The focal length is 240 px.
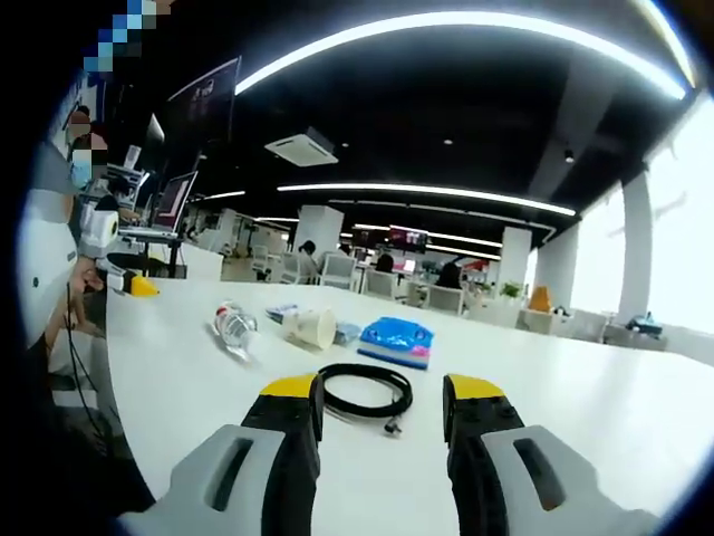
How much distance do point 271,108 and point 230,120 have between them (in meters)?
2.623

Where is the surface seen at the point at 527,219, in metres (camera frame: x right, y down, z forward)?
(3.130, -1.125, 4.237)

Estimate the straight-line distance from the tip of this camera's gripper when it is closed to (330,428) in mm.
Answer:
132

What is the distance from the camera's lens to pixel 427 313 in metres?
1.146

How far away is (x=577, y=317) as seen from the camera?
176.0cm

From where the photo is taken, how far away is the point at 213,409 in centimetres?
16.0

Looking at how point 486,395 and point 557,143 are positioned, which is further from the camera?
point 557,143

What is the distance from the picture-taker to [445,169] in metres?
3.451

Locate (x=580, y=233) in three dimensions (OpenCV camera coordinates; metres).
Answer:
(3.011, -0.578, 2.562)

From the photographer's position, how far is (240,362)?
0.901 ft

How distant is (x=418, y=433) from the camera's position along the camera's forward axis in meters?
0.207

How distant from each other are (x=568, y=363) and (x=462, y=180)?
375.7 centimetres

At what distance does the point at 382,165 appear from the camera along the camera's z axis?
3.759 metres

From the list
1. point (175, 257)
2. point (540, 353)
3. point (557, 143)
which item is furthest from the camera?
point (557, 143)

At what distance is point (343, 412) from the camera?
228 millimetres

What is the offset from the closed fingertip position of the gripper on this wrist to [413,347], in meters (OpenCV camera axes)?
(0.049, 0.077, 0.275)

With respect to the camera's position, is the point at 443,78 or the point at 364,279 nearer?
the point at 443,78

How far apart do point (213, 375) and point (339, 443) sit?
17.3 cm

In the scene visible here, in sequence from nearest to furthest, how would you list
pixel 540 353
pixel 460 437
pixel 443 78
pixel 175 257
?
1. pixel 460 437
2. pixel 540 353
3. pixel 175 257
4. pixel 443 78

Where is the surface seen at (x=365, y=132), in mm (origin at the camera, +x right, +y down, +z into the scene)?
(-189, -1943, 2880)

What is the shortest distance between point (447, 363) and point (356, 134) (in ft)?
10.948

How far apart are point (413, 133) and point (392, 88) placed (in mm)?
832

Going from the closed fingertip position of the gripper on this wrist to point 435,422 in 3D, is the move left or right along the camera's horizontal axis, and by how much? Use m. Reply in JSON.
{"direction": "right", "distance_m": 0.055}

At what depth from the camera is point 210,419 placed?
0.471 feet

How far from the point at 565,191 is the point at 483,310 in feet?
7.967

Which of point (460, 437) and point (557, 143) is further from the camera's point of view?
point (557, 143)

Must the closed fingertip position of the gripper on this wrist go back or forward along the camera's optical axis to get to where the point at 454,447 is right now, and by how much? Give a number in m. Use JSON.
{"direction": "back", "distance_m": 0.066}
